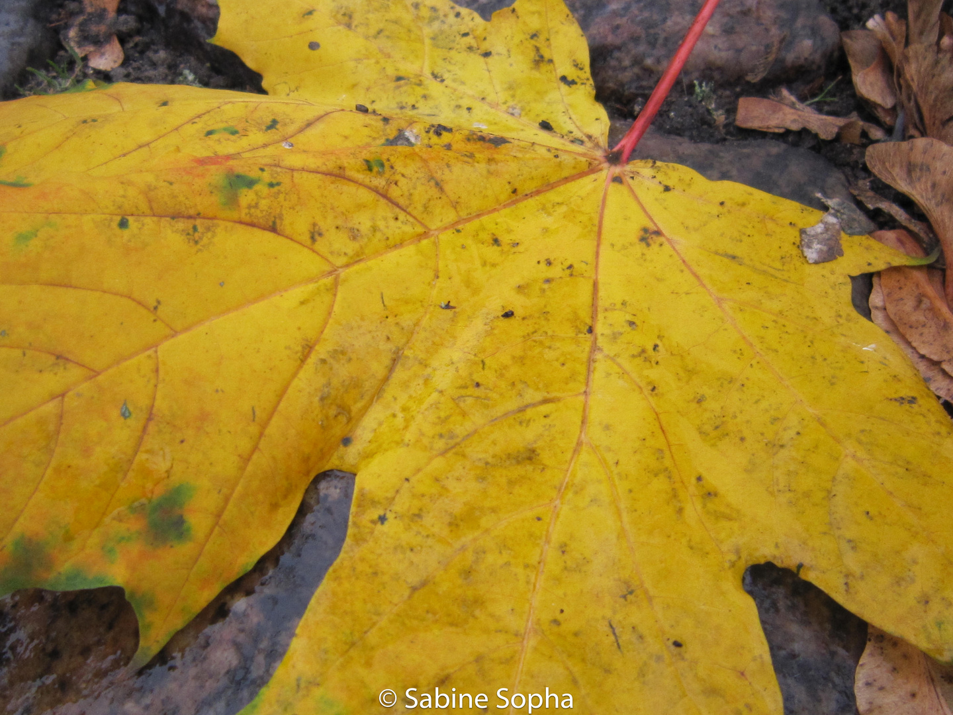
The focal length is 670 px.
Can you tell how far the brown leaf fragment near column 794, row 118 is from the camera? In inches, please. Roughly 5 in.
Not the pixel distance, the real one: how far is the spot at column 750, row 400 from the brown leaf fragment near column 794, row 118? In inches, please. Roughly 3 in.
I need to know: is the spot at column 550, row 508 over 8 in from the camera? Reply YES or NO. NO.
